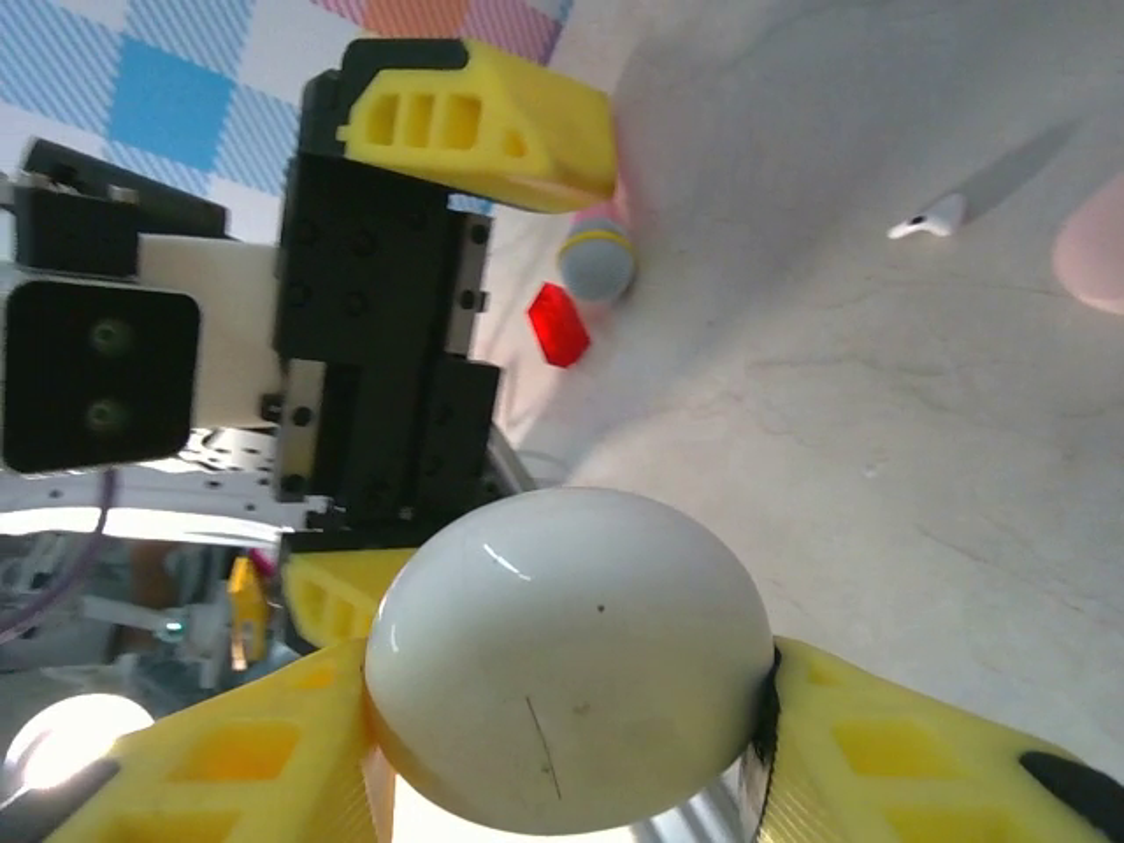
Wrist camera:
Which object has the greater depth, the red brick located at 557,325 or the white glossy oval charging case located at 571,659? red brick
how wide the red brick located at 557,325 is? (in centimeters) 3.6
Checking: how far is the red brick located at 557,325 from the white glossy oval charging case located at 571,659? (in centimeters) 44.2
